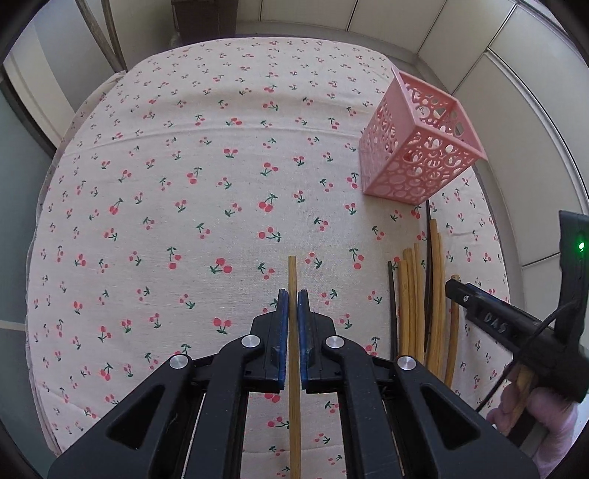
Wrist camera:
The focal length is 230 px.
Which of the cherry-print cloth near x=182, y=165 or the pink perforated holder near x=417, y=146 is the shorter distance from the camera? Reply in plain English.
Out of the cherry-print cloth near x=182, y=165 and the pink perforated holder near x=417, y=146, closest to the camera is the pink perforated holder.
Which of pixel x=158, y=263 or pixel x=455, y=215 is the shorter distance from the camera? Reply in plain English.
Out of pixel x=158, y=263 and pixel x=455, y=215, closest to the camera is pixel x=158, y=263.
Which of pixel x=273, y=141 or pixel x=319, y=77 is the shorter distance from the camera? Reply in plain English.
Out of pixel x=273, y=141 and pixel x=319, y=77, closest to the camera is pixel x=273, y=141.
